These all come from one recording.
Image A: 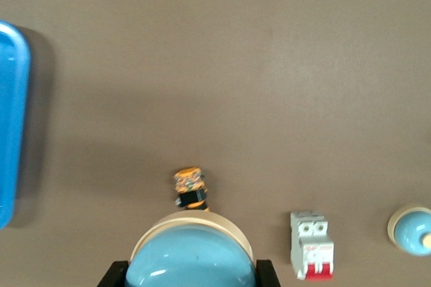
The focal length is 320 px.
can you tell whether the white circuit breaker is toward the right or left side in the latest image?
Right.

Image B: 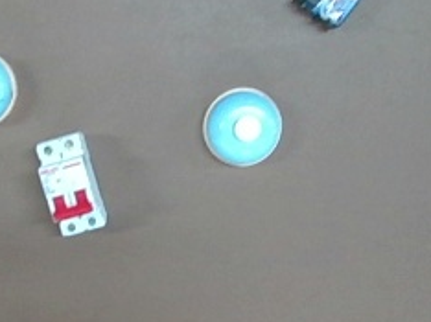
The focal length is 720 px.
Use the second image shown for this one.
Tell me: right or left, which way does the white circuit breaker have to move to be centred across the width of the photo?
Right.

